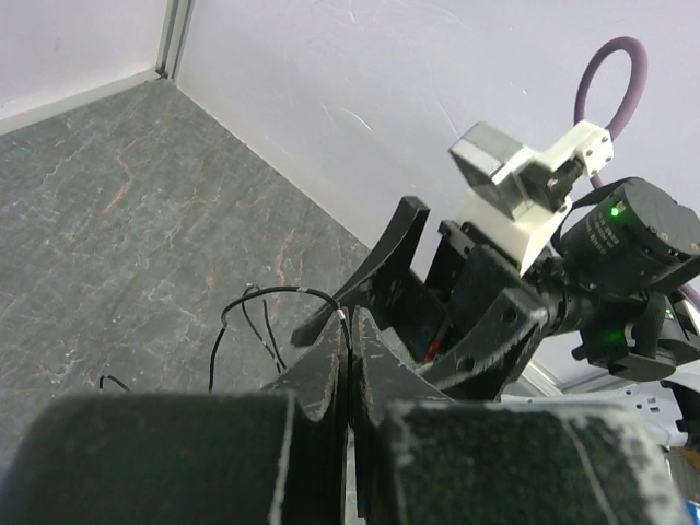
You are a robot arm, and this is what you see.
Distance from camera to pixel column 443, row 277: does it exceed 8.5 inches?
Yes.
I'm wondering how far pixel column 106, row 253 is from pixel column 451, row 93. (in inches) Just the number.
20.9
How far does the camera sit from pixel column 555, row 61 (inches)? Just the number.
21.9
